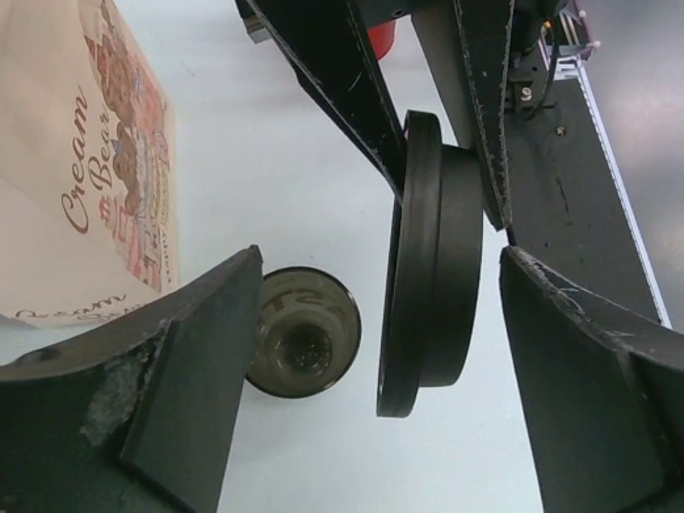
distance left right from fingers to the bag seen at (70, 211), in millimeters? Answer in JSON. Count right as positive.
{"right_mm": -165}
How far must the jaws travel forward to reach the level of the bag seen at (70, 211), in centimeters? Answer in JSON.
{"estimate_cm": 8.7}
